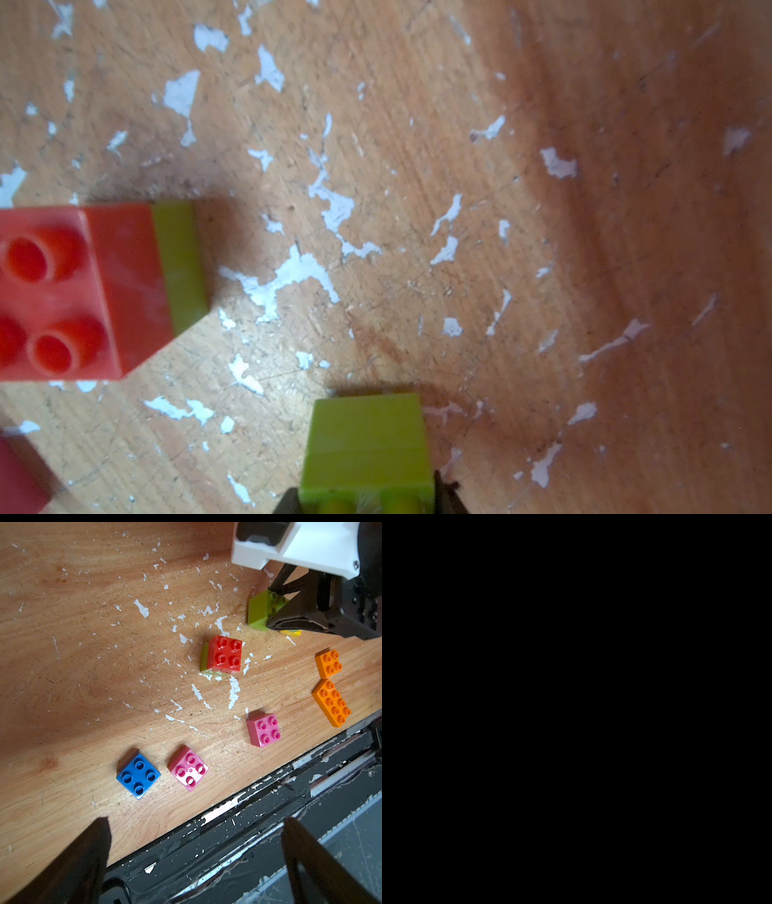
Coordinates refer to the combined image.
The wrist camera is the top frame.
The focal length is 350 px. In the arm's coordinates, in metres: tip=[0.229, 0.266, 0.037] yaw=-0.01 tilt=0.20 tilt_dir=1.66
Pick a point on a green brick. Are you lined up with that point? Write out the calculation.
Green brick: pixel (367, 444)
Going straight down, the gripper lands at: (371, 506)
Offset right in the picture ≈ -0.001 m
Offset up in the picture ≈ 0.018 m
Picture right, in the arm's axes = (cos(yaw), sin(yaw)) = (cos(-0.01), sin(-0.01)) = (1.000, -0.010)
Picture up, in the arm's axes = (-sin(yaw), cos(yaw)) = (0.010, 1.000)
Move = offset right * picture right + offset up * picture up = -0.001 * (1.000, -0.010) + 0.018 * (0.010, 1.000) = (-0.001, 0.018) m
Goal = tip + move = (0.229, 0.266) + (-0.001, 0.018) = (0.228, 0.284) m
Distance to move = sqrt((-0.001)^2 + 0.018^2) = 0.018 m
Lined up (within 0.02 m)? 0.018 < 0.02, so yes
